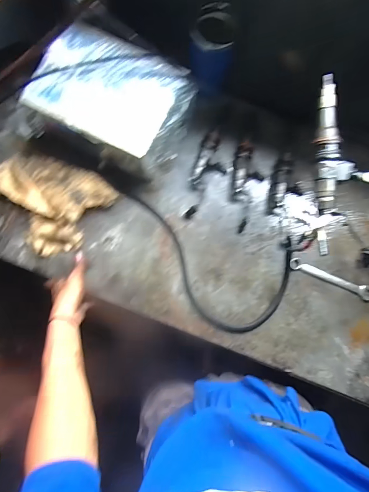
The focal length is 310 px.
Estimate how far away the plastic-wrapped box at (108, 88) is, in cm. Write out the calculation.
Opposite edges: (41, 61), (181, 125)
Actual span ~ 30.6 cm
Span in the image = sqrt((181 - 41)**2 + (125 - 61)**2) = 154 px
Distance from the camera = focal length * actual span / span in the image = 310 * 30.6 / 154 = 61.6 cm
